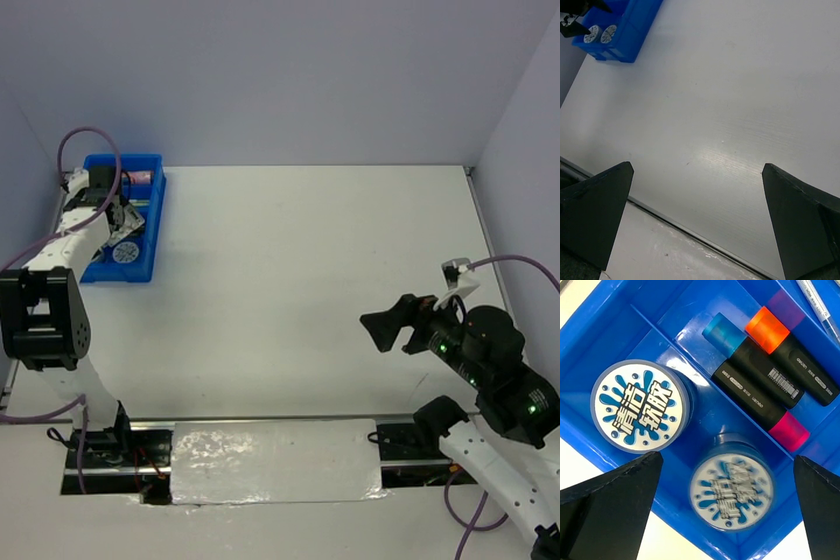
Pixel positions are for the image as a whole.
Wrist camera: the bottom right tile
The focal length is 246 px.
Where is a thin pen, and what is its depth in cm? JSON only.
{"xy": [826, 320], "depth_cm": 22.3}
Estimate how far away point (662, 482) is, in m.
0.187
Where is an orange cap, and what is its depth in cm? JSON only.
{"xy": [768, 331], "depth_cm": 21.5}
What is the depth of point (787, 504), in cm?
18.7
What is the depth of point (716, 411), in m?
0.240
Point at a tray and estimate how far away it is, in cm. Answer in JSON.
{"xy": [599, 317], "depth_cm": 14.8}
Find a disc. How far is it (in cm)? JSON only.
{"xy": [731, 492], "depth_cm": 17.8}
